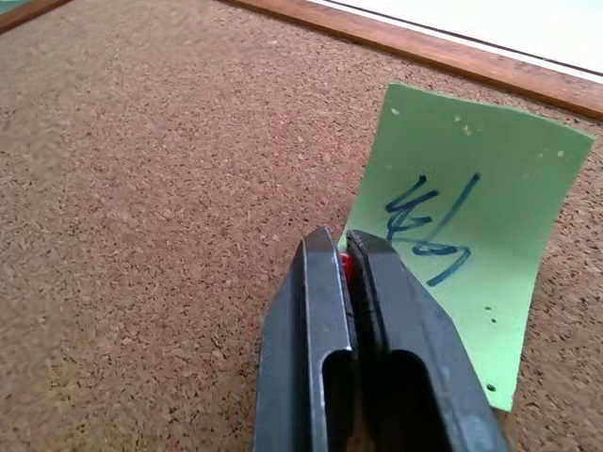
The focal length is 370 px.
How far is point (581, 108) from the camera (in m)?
0.127
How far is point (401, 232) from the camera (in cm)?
10.6
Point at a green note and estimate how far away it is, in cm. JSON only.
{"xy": [465, 184], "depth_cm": 9.9}
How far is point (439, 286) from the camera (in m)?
0.097
